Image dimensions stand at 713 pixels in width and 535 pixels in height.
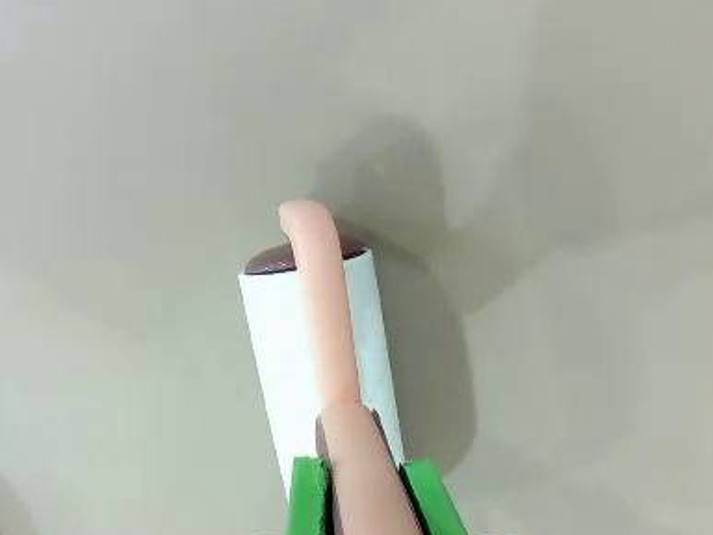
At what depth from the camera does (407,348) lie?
24.0cm

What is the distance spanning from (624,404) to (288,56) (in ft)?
0.55

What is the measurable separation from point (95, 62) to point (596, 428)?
243mm

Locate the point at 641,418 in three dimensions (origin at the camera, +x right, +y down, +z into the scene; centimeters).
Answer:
(9.7, 5.1, 21.2)

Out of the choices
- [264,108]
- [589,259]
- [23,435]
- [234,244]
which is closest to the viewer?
[589,259]

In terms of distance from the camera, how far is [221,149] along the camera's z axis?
248 millimetres

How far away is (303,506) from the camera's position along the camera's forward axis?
0.449 ft

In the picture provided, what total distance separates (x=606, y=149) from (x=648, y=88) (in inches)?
0.92

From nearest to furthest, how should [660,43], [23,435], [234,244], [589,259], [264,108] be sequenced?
[660,43] → [589,259] → [264,108] → [234,244] → [23,435]

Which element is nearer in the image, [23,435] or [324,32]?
[324,32]

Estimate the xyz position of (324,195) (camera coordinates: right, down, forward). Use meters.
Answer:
(-0.011, -0.025, 0.237)

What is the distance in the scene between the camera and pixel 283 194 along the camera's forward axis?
0.24m

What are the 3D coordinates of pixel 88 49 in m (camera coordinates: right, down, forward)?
(-0.113, -0.093, 0.259)

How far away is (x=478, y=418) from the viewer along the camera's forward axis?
0.24 metres

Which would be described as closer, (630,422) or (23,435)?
(630,422)

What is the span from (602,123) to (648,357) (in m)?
0.08

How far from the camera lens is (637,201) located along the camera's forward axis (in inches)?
7.66

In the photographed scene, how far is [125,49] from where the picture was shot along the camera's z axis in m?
0.25

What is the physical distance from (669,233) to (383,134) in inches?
3.85

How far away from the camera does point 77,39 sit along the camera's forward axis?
26.1 cm

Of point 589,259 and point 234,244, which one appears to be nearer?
point 589,259

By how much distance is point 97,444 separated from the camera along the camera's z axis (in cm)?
32.6
